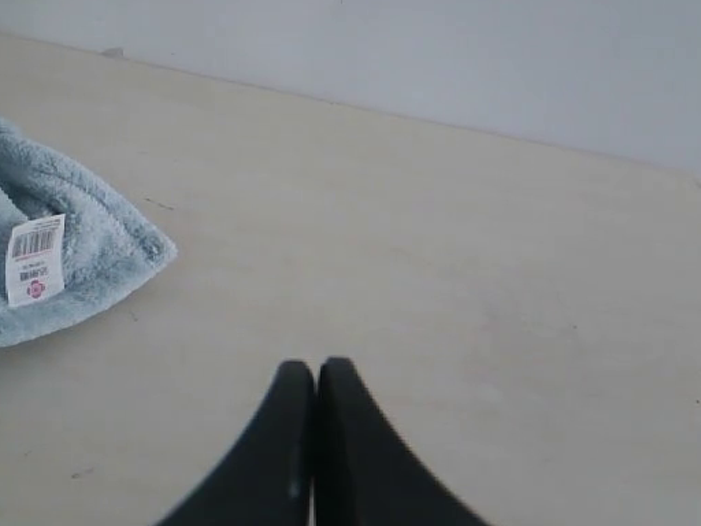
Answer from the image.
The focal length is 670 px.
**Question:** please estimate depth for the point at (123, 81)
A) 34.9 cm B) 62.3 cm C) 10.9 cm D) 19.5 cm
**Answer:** B

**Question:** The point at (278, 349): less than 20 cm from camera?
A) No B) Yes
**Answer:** A

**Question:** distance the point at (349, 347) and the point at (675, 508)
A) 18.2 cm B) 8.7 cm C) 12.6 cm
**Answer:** A

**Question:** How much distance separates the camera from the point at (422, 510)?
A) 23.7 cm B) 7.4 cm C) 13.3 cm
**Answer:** B

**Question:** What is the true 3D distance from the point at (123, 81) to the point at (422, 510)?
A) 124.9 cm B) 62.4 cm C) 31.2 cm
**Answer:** B

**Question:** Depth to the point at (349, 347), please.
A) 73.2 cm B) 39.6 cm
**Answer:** B

